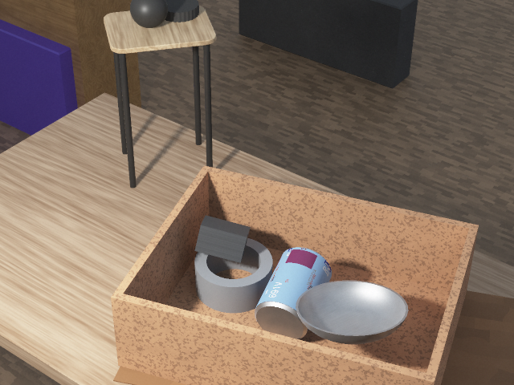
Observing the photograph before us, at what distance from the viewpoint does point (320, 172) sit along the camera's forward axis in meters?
2.749

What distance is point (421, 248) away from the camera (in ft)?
4.439

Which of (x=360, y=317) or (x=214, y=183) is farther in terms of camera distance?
(x=214, y=183)

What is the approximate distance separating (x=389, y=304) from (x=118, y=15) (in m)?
0.621

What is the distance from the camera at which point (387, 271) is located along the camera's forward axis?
139.8 centimetres

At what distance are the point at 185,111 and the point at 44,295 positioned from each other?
5.507ft

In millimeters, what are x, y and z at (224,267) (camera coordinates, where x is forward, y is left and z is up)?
(1407, 47, -109)

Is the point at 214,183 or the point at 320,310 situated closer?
the point at 320,310

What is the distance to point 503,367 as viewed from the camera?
4.151ft

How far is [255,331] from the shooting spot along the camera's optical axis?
114.6 cm

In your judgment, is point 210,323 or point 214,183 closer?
point 210,323

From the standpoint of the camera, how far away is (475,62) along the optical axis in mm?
3265

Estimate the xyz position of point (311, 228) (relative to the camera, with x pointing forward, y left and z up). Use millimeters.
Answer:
(1401, -78, -51)

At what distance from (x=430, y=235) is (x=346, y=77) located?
1.897 meters

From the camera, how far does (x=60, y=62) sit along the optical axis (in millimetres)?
2623

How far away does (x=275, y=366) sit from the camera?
115.9 centimetres

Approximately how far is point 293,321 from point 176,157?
48.8cm
